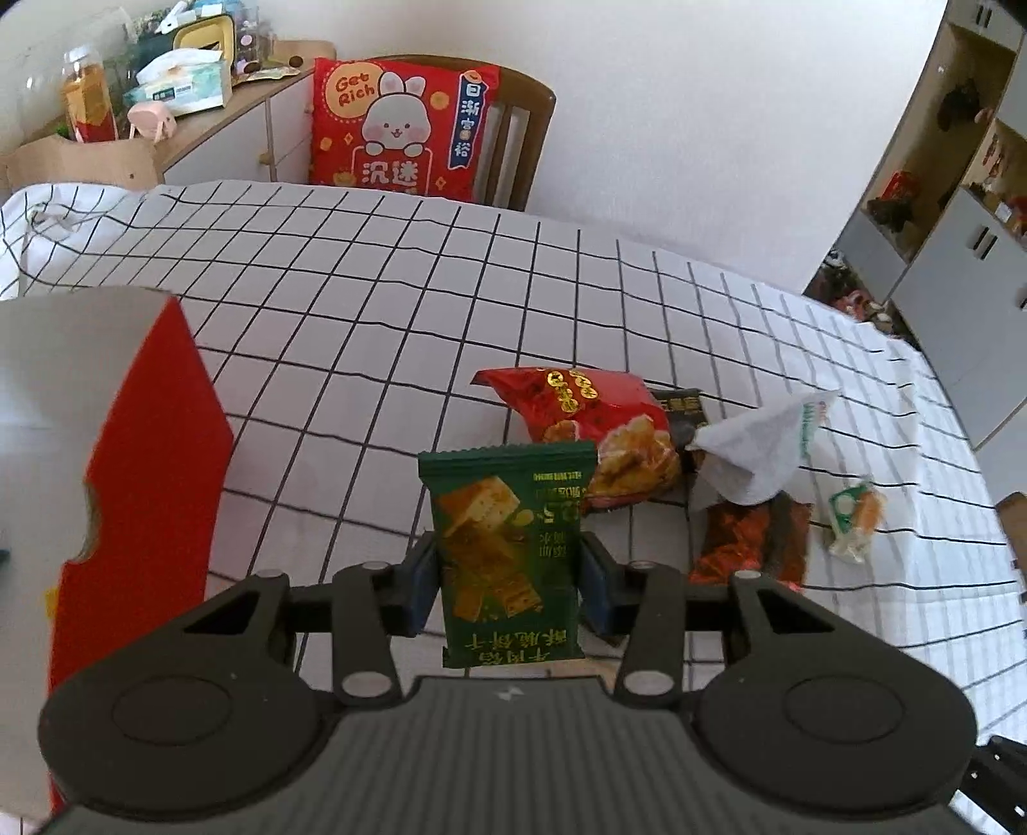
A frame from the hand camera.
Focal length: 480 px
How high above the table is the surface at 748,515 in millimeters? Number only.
39
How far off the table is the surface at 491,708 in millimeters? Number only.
160
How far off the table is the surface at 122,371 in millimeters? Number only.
106
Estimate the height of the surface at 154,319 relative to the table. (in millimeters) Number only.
105
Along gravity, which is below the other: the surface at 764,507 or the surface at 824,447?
surface at 824,447
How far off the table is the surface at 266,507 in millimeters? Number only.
0
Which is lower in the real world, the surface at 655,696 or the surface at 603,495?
surface at 603,495
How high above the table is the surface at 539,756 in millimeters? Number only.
167
